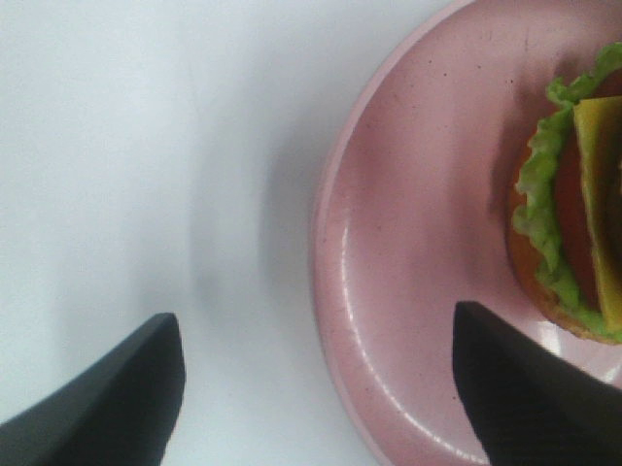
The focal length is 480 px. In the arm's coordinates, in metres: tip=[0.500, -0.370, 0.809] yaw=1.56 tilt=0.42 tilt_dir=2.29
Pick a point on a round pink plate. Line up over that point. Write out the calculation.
Round pink plate: at (418, 244)
Going straight down, the gripper lands at: (252, 284)
Offset right in the picture: about 0.066 m
Offset up in the picture: about 0.014 m
Picture right, in the arm's axes = (cos(yaw), sin(yaw)) = (cos(1.56), sin(1.56)) = (0.011, 1.000)
Picture up, in the arm's axes = (-sin(yaw), cos(yaw)) = (-1.000, 0.011)
Move = offset right * picture right + offset up * picture up = 0.066 * (0.011, 1.000) + 0.014 * (-1.000, 0.011) = (-0.013, 0.066) m
Goal = tip + move = (0.500, -0.370) + (-0.013, 0.066) = (0.487, -0.304) m
Length of the move = sqrt((-0.013)^2 + 0.066^2) = 0.067 m
Lined up to begin with (within 0.02 m)? 0.067 >= 0.02, so no
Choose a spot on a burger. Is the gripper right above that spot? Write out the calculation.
Burger: at (573, 223)
Going straight down, the gripper lands at: (252, 284)
Offset right in the picture: about 0.101 m
Offset up in the picture: about 0.025 m
Picture right, in the arm's axes = (cos(yaw), sin(yaw)) = (cos(1.56), sin(1.56)) = (0.011, 1.000)
Picture up, in the arm's axes = (-sin(yaw), cos(yaw)) = (-1.000, 0.011)
Move = offset right * picture right + offset up * picture up = 0.101 * (0.011, 1.000) + 0.025 * (-1.000, 0.011) = (-0.024, 0.101) m
Goal = tip + move = (0.500, -0.370) + (-0.024, 0.101) = (0.476, -0.269) m
Length of the move = sqrt((-0.024)^2 + 0.101^2) = 0.104 m
Lined up (within 0.02 m)? 0.104 >= 0.02, so no
